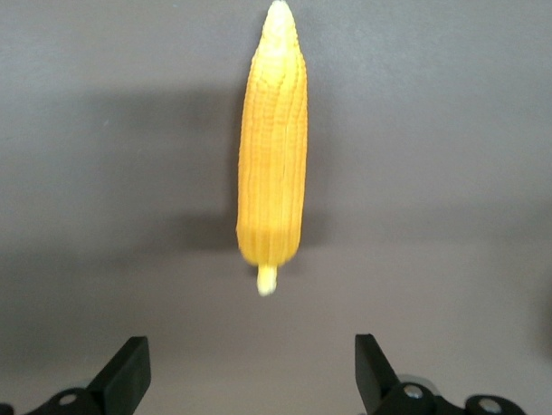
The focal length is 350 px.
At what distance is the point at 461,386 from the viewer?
0.362 m

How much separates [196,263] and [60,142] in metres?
0.150

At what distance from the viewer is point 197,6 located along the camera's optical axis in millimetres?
247

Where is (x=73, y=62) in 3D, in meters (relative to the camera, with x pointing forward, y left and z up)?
(0.261, 0.151, 0.109)

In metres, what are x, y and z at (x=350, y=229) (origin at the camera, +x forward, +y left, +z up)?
(0.303, -0.065, -0.019)

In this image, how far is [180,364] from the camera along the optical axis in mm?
358

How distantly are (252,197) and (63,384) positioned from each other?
31.4cm

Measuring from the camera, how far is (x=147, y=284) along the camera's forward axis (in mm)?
326

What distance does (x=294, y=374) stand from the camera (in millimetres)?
360

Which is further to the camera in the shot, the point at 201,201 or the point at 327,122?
the point at 201,201

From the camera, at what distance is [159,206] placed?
299 mm

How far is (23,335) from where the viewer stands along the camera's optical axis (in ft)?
1.145

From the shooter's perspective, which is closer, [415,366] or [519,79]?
[519,79]

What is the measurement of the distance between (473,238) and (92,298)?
0.355 meters

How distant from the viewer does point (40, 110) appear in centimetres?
27.3

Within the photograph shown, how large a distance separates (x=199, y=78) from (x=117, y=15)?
70 millimetres

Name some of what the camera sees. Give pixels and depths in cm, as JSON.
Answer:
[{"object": "corn", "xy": [274, 147], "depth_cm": 23.4}]
